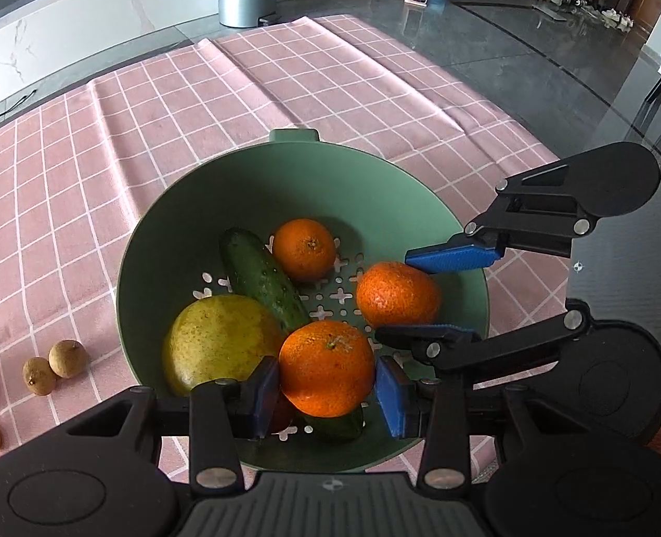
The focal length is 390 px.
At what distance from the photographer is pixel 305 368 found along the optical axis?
149mm

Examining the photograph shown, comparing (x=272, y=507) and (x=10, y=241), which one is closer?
(x=272, y=507)

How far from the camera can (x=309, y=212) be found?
274 mm

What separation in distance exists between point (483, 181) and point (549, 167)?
0.212m

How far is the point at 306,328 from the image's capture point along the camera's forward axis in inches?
6.36

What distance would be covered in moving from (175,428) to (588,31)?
3.804 m

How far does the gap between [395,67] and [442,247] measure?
37.8 cm

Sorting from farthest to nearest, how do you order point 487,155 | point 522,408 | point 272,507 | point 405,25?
point 405,25
point 487,155
point 522,408
point 272,507

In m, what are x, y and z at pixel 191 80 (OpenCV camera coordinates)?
(-0.167, -0.227, 0.407)

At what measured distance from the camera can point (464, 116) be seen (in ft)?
1.351

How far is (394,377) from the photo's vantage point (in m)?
0.125

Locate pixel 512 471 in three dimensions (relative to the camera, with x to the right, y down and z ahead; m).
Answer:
(0.032, 0.035, 0.055)

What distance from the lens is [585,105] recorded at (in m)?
1.376

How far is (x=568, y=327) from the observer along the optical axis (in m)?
0.111

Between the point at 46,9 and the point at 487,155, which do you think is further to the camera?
the point at 46,9

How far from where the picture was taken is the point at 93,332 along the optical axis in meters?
0.236

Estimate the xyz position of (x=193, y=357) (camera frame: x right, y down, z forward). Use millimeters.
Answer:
(-60, 39, 160)

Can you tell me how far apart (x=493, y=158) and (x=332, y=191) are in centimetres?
22.2

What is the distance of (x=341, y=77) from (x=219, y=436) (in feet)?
1.467

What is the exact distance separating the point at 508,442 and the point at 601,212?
0.310 ft

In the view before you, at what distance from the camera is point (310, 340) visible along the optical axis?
0.155 meters

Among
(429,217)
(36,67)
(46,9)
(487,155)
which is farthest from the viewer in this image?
(36,67)

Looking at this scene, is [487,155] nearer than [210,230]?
No
